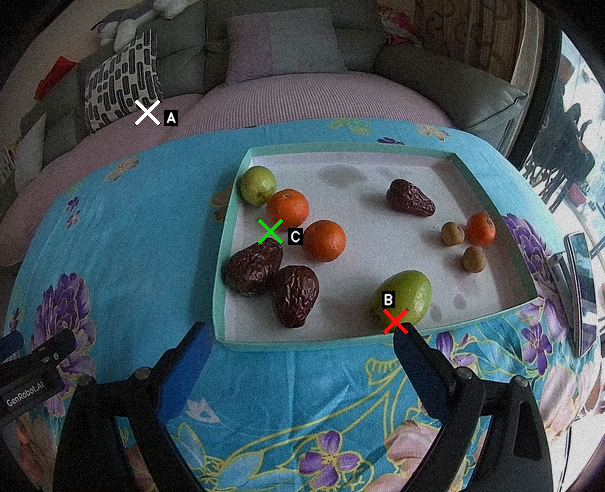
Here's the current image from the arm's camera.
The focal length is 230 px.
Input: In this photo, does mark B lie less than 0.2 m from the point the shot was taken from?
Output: Yes
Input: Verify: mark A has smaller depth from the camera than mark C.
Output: No
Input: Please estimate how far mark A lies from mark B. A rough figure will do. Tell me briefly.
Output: About 0.91 m.
